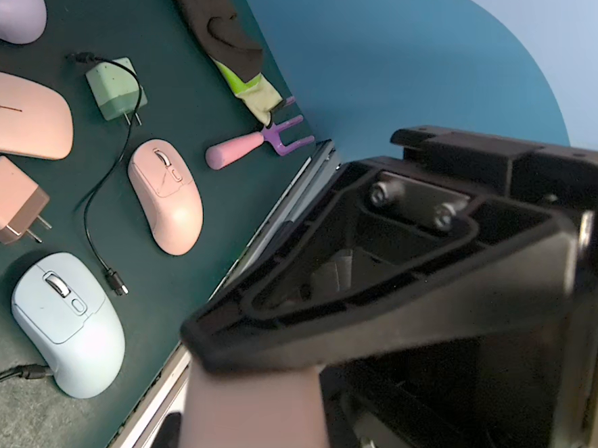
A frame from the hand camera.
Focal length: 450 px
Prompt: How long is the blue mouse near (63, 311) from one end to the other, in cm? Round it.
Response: 10

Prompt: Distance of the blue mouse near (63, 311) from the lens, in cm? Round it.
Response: 32

